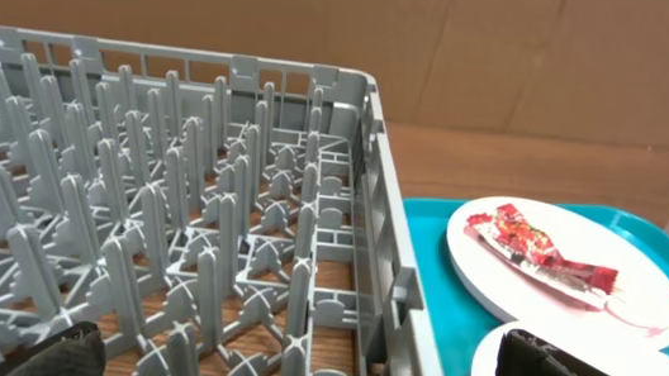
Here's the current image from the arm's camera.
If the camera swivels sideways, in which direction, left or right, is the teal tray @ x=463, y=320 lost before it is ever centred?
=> left
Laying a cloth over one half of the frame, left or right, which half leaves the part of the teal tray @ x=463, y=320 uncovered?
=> left
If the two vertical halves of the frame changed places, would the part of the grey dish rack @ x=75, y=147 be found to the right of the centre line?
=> yes
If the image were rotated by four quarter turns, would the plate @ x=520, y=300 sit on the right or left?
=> right
